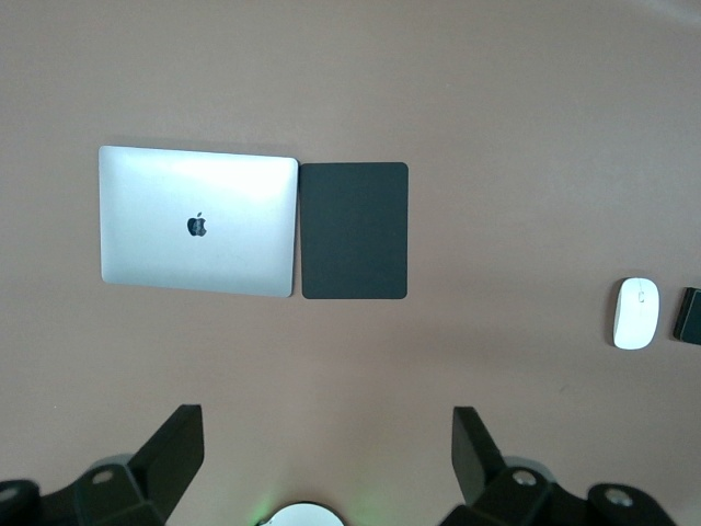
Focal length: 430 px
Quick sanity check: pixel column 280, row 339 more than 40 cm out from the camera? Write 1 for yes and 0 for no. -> 1
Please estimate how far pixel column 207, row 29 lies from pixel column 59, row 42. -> 22.4 cm.
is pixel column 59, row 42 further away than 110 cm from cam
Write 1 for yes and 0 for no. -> 0
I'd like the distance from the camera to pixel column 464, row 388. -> 68.5 cm.
